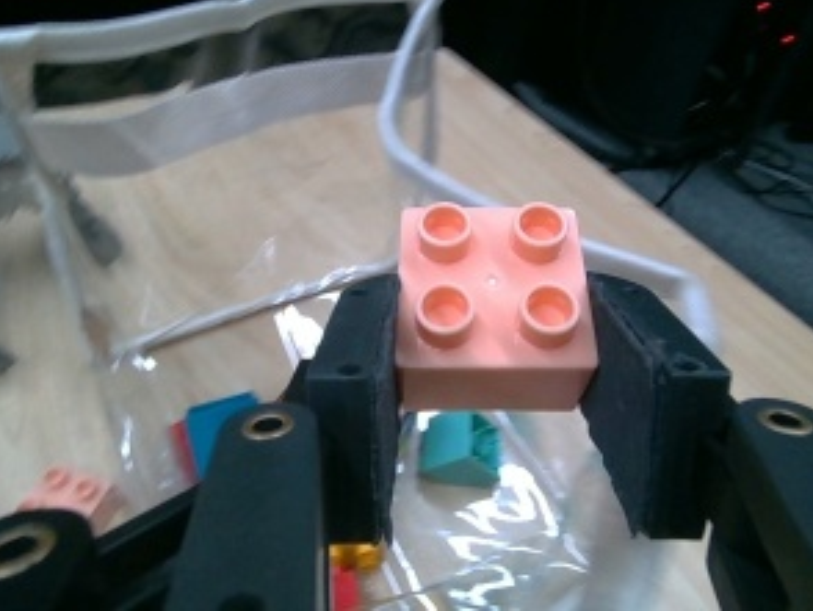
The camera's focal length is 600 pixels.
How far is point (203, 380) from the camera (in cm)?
34.1
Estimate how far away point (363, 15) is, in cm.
27.1
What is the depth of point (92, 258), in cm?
39.8
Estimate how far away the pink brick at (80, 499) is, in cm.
25.6
